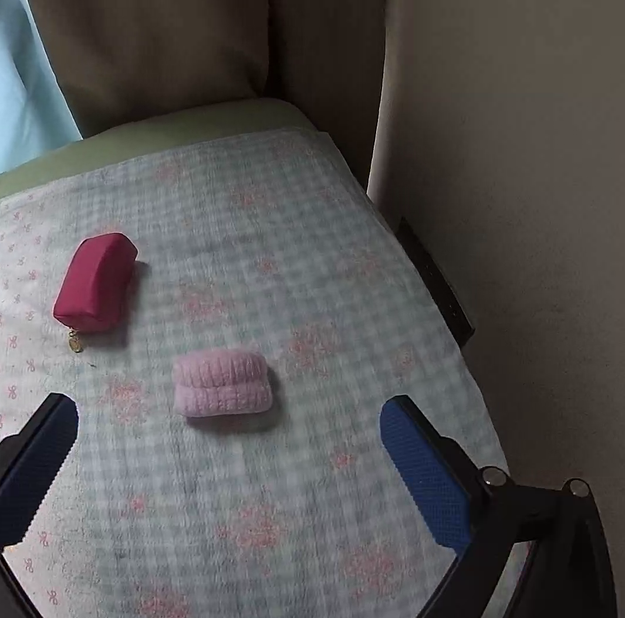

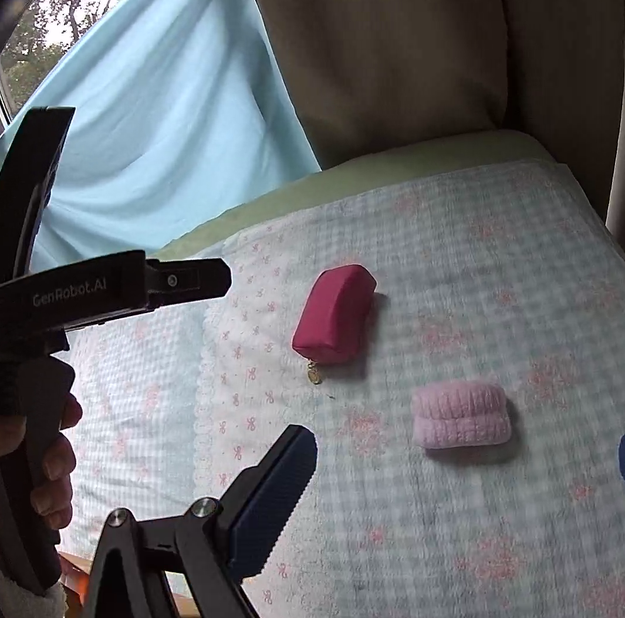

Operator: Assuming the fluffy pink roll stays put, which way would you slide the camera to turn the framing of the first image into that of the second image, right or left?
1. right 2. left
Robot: 2
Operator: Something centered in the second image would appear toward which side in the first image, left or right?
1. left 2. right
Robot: 1
